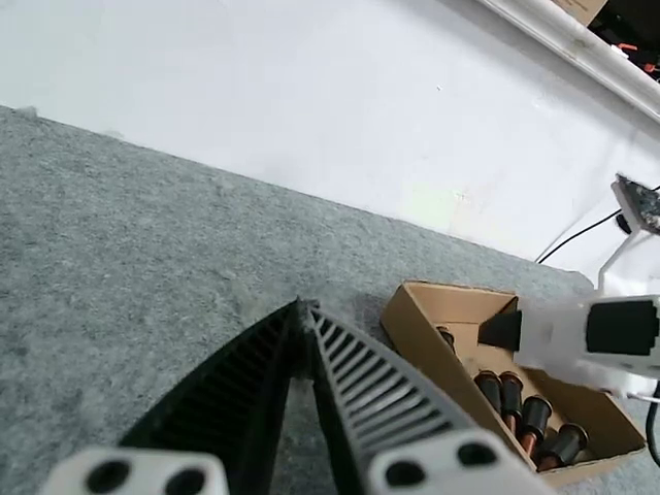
1. Pick the nearer of the spot at pixel 420,136 and the box at pixel 413,321.
the box at pixel 413,321
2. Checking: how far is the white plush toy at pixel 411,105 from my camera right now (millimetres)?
not visible
3. How far apart, point to point, are the spot at pixel 24,276 and the spot at pixel 241,178 (millimetres)?
237mm
4. Which is closer to the camera if you compare the spot at pixel 39,208 and the spot at pixel 231,194?
the spot at pixel 39,208
